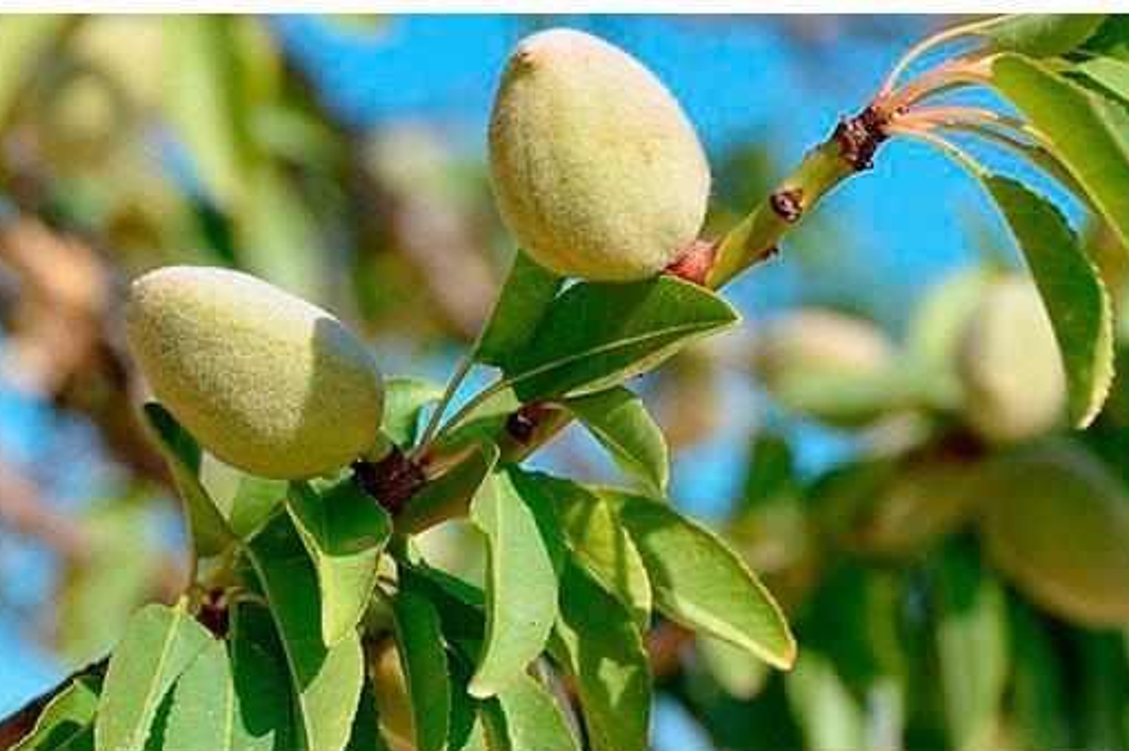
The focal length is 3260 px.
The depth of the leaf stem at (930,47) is 44.3 centimetres.
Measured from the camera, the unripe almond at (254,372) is 42.6 centimetres away.
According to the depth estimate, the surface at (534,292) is 44.8 centimetres from the camera.
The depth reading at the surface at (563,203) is 42.2 centimetres.
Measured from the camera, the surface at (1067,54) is 44.0 centimetres away.
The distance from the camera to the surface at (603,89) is 42.7 centimetres.
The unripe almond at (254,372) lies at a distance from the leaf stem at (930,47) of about 10.2 centimetres.
